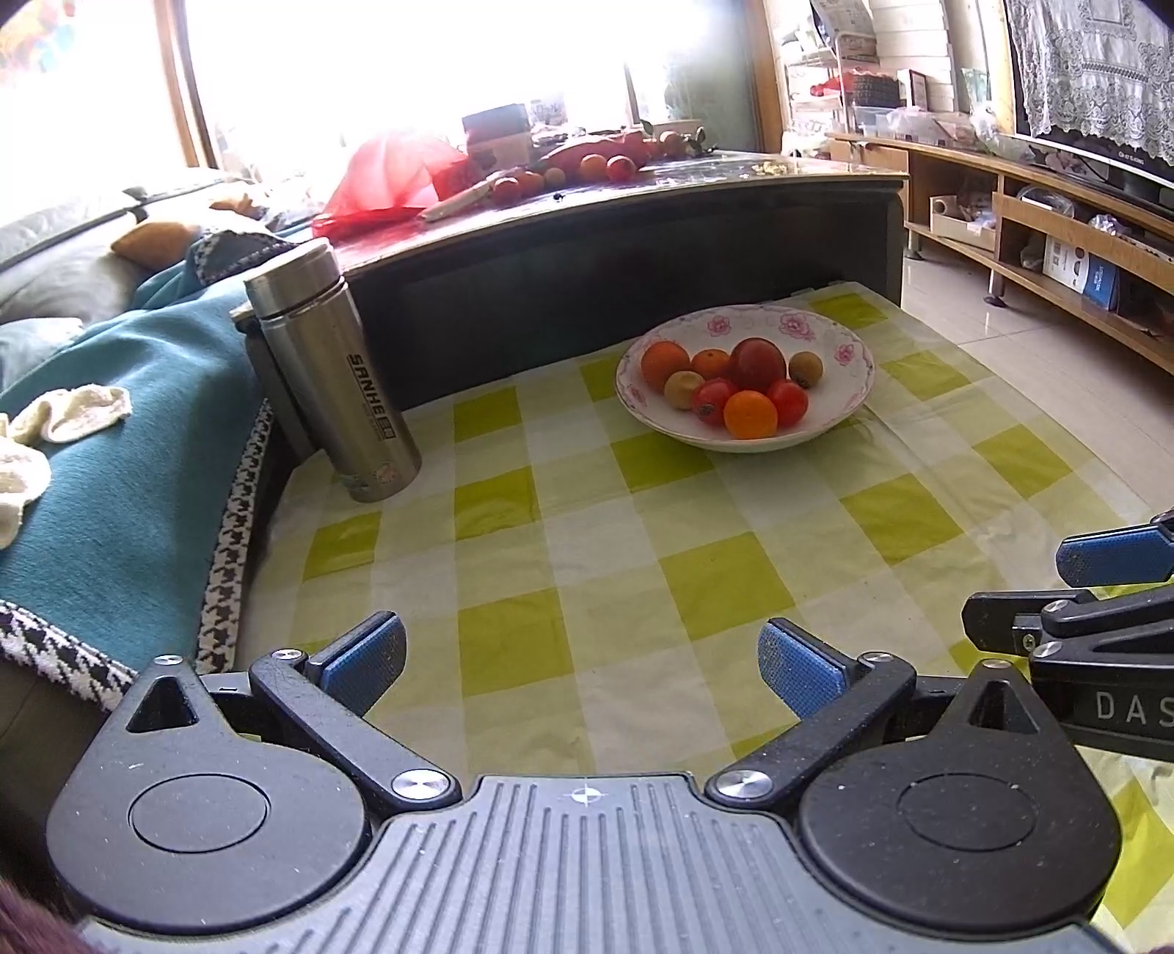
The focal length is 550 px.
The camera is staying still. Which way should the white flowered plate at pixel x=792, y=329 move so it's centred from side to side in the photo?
Left

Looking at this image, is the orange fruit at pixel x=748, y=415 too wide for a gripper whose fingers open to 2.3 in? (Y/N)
N

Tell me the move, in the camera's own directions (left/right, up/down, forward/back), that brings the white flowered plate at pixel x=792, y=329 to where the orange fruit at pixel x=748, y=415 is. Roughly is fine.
3 in left, then 3 in down, then 3 in back

